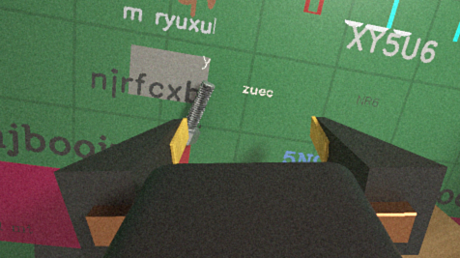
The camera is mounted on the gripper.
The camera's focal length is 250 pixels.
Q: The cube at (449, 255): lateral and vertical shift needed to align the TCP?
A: right 13.6 cm / down 9.1 cm
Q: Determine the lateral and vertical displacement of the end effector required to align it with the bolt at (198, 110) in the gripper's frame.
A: left 3.4 cm / up 0.0 cm
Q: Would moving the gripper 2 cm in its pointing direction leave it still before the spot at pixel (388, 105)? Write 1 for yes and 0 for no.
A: 1
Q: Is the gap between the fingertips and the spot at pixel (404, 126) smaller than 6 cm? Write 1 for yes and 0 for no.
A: 0
